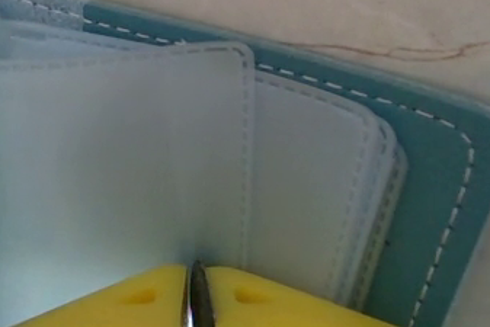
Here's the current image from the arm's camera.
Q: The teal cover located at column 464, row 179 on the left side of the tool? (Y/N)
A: N
